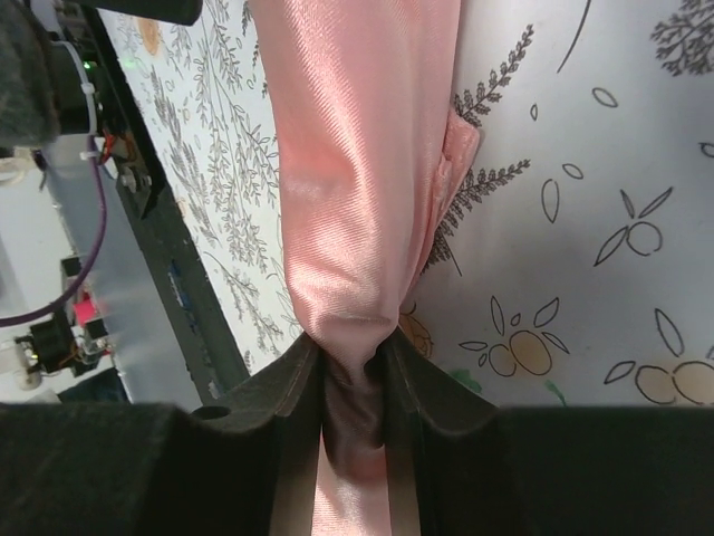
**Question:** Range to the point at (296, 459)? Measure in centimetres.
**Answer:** The camera is 8.2 centimetres from the point at (296, 459).

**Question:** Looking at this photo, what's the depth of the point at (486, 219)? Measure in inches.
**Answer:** It's about 4.5 inches away.

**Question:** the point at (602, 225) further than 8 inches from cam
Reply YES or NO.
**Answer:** NO

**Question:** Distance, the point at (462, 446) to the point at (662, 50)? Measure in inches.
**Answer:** They're about 3.2 inches apart.

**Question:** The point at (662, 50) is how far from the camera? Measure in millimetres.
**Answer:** Estimated at 78 millimetres.

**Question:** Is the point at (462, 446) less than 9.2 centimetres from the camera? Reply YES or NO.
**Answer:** YES

